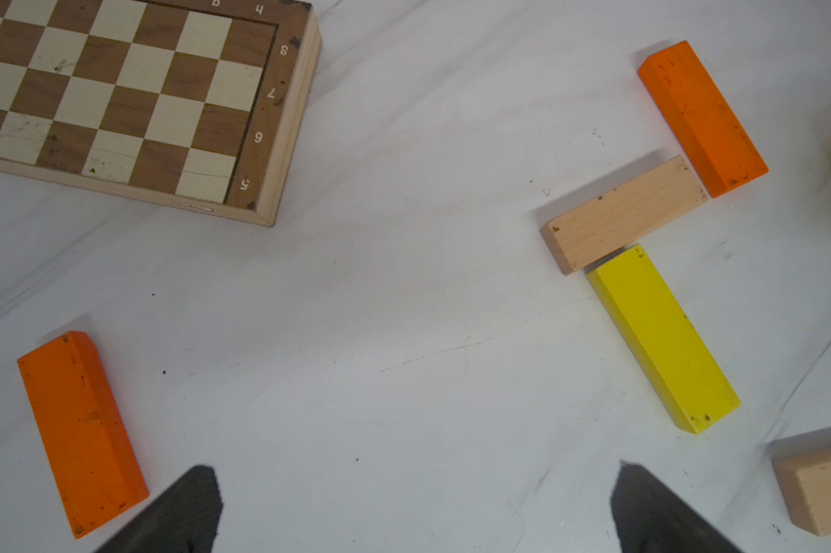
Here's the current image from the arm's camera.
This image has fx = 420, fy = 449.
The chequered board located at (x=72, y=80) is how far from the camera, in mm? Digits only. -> 226
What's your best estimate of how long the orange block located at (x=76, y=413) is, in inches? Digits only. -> 3.4
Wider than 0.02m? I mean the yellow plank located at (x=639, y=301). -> yes
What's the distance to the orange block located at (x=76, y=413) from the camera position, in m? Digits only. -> 0.204
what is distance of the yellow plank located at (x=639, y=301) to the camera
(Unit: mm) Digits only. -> 218
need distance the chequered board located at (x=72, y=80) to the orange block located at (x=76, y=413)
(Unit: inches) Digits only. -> 6.5
